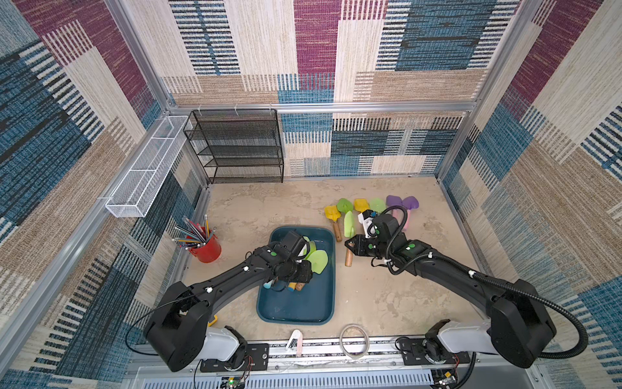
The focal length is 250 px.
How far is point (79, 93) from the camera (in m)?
0.599
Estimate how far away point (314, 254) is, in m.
0.961
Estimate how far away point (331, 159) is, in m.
1.200
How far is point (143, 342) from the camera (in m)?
0.814
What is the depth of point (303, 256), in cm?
72.6
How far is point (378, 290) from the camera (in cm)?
87.6
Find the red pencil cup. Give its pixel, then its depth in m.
(211, 251), 0.973 m
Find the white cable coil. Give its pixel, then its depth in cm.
(353, 357), 74.6 cm
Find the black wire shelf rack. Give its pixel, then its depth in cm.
(230, 145), 111.0 cm
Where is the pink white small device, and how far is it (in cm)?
(294, 345), 75.8 cm
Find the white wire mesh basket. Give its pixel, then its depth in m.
(135, 194), 0.718 m
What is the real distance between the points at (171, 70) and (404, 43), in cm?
78.9
